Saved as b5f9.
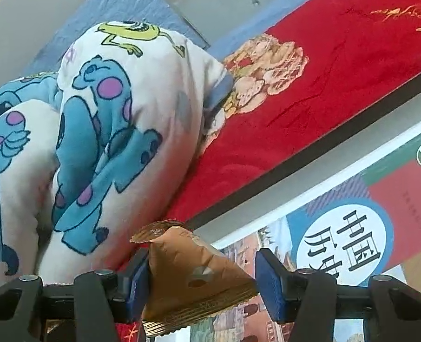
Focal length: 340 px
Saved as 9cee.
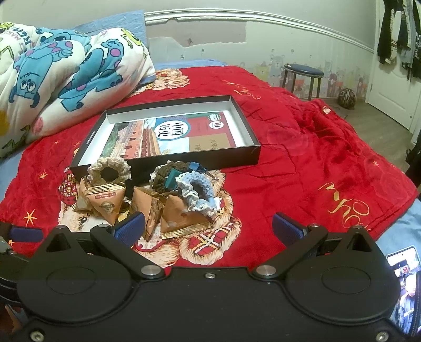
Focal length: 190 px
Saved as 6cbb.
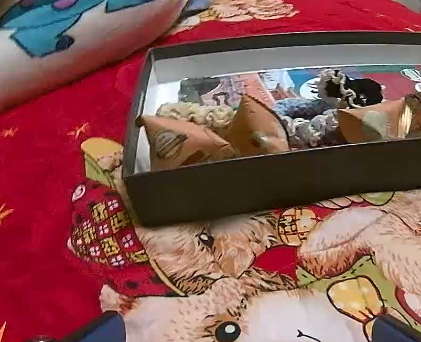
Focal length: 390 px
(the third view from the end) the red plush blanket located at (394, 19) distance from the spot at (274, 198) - 30 centimeters.
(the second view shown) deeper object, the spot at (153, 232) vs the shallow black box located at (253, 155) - The shallow black box located at (253, 155).
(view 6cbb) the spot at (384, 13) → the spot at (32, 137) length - 60 centimeters.
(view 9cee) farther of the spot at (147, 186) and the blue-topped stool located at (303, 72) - The blue-topped stool located at (303, 72).
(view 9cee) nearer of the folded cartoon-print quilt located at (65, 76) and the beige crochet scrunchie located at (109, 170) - The beige crochet scrunchie.
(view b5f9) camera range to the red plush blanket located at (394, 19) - 38 centimeters.
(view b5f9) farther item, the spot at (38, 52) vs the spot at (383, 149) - The spot at (38, 52).
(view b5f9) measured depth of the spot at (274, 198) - 31 centimeters.
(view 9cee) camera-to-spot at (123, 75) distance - 51 centimeters.
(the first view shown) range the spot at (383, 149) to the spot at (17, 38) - 124 centimeters.
